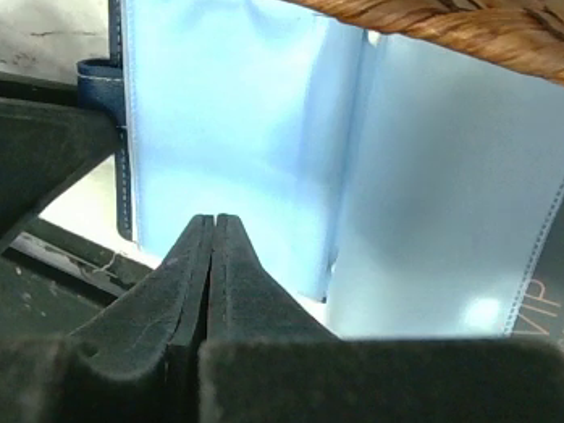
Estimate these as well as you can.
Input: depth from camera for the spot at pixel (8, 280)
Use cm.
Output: 26.9
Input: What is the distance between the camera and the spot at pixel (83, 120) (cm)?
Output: 17.4
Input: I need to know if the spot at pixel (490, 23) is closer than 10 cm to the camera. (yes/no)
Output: Yes
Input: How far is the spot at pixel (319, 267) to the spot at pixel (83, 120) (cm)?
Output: 7.9
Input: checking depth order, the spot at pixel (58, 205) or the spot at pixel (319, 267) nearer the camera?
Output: spot at pixel (319, 267)
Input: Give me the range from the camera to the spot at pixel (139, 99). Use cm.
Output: 17.6
